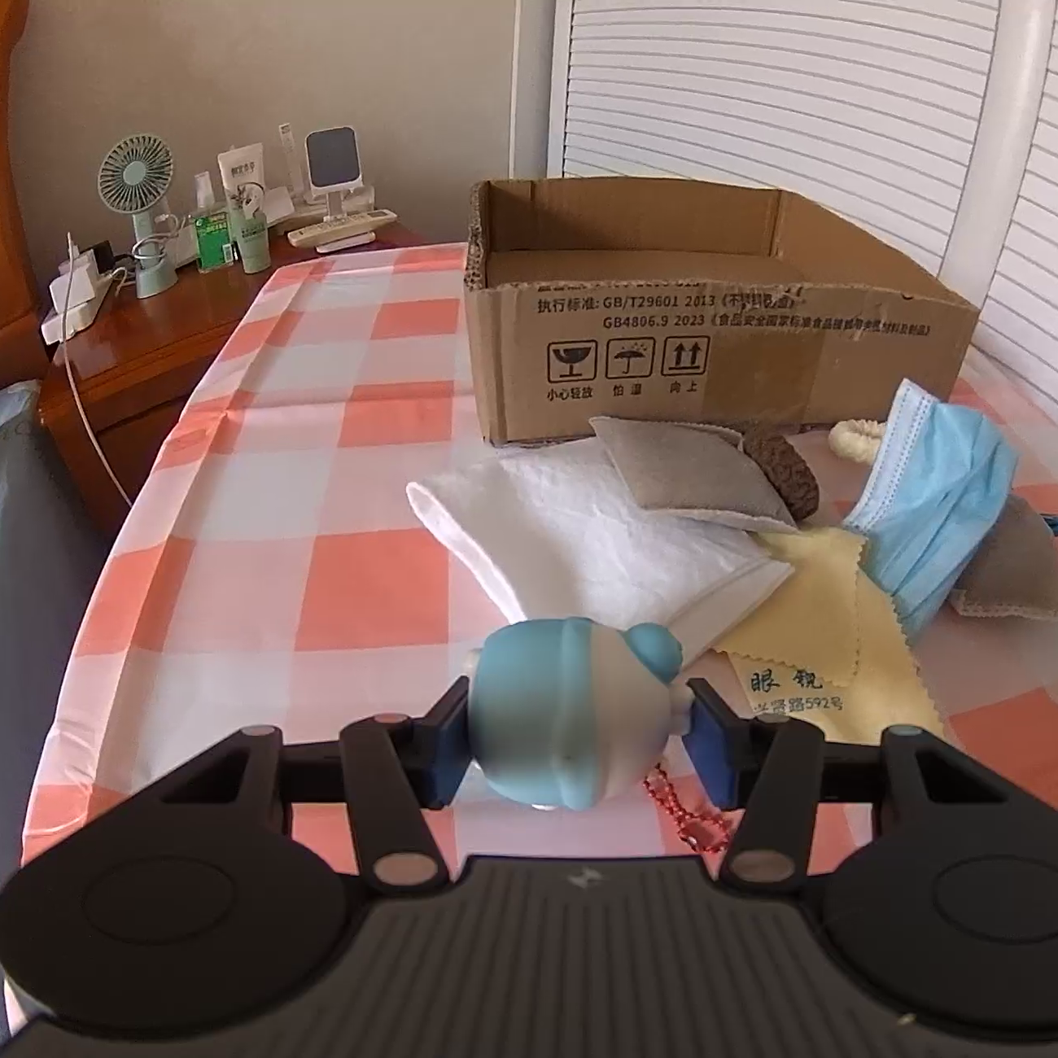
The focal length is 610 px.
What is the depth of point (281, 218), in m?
0.629
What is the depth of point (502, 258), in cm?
39.9
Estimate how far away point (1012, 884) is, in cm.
4.6
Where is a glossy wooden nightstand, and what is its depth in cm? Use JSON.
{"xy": [143, 349], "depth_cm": 44.5}
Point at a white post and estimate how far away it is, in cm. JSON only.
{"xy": [998, 137], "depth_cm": 32.3}
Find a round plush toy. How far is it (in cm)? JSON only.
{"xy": [570, 723], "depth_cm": 10.7}
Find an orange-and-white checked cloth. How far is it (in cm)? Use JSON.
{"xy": [281, 521], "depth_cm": 22.1}
